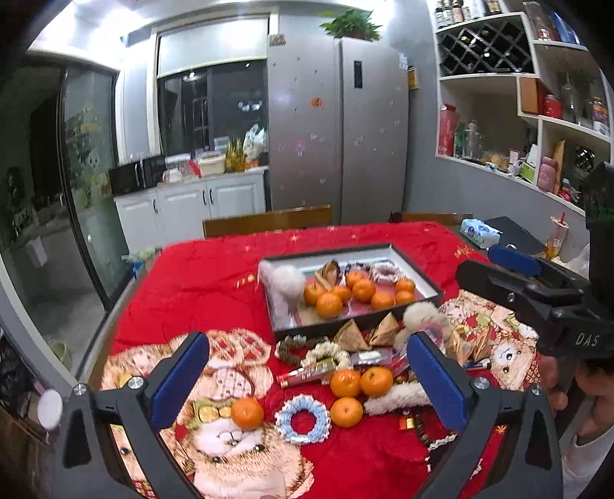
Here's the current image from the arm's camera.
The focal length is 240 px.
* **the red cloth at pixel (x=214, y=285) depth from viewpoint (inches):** 18
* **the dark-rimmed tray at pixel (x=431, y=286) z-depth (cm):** 41
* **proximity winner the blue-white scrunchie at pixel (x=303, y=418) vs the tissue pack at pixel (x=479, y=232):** blue-white scrunchie
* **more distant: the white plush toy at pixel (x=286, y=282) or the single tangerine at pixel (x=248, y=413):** white plush toy
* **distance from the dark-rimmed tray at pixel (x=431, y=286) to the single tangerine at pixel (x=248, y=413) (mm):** 385
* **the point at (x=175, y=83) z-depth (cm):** 143
